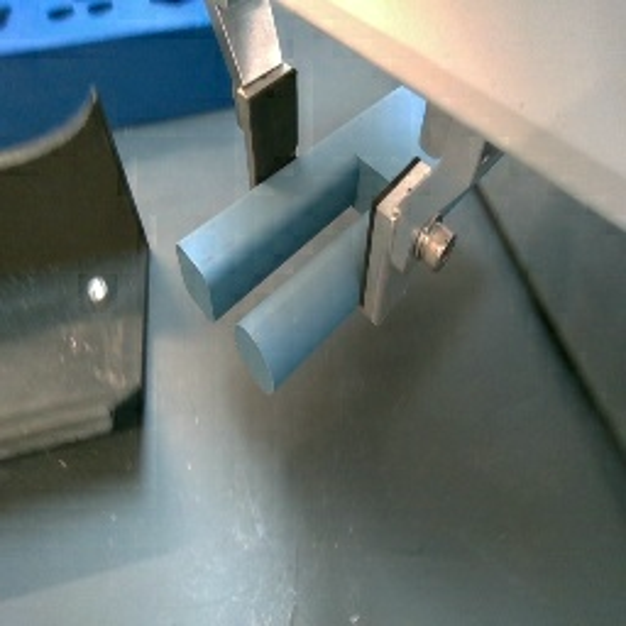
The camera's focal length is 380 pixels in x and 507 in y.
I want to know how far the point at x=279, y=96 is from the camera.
14.5 centimeters.
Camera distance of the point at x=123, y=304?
20.0 centimeters.
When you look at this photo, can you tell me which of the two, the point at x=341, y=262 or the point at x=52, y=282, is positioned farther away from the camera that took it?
The point at x=52, y=282.
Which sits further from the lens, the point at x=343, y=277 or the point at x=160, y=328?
The point at x=160, y=328.
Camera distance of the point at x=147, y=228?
23.6 centimeters.
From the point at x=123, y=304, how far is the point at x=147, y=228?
5.1 centimeters.
